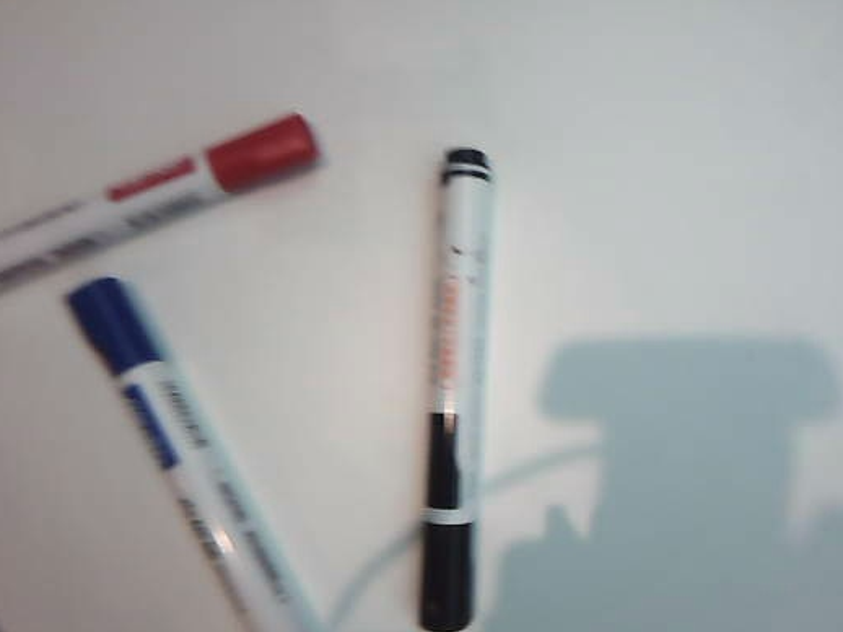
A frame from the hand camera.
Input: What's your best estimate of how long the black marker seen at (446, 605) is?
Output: 5.6 in.
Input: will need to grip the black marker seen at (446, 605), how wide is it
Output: 0.6 in.
